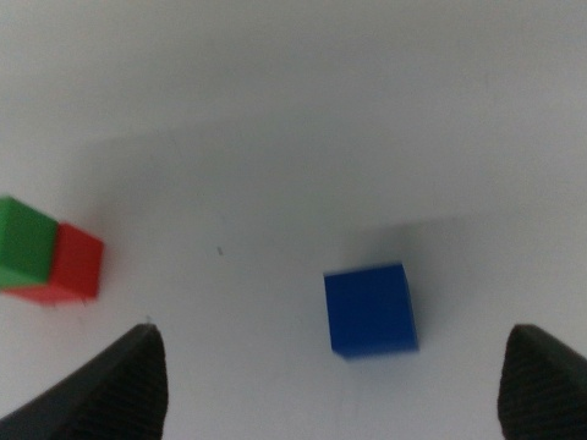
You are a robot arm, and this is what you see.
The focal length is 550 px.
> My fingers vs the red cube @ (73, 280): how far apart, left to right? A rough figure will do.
18 centimetres left.
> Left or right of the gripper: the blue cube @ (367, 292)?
Right.
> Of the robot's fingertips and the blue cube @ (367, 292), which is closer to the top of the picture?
The blue cube @ (367, 292).
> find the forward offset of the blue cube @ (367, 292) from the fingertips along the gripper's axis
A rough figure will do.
Roughly 20 centimetres.
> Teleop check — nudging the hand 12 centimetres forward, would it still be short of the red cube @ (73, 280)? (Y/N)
Y.
